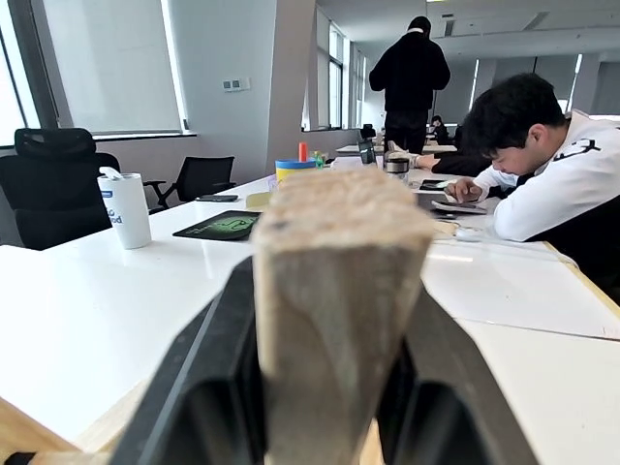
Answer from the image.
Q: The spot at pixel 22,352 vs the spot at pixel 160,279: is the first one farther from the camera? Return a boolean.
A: False
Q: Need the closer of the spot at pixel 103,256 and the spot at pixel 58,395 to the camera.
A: The nearer to the camera, of the spot at pixel 103,256 and the spot at pixel 58,395, is the spot at pixel 58,395.
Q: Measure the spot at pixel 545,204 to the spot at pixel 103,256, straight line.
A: Taking depth into account, the spot at pixel 545,204 and the spot at pixel 103,256 are 94.9 centimetres apart.
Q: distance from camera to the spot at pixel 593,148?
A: The z-distance from the camera to the spot at pixel 593,148 is 64.1 centimetres.
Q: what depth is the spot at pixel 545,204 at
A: Seen from the camera, the spot at pixel 545,204 lies at a depth of 64.6 centimetres.
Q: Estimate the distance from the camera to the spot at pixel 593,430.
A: The spot at pixel 593,430 sits 25.8 centimetres from the camera.
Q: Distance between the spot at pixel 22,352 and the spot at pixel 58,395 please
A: The distance from the spot at pixel 22,352 to the spot at pixel 58,395 is 11.1 centimetres.
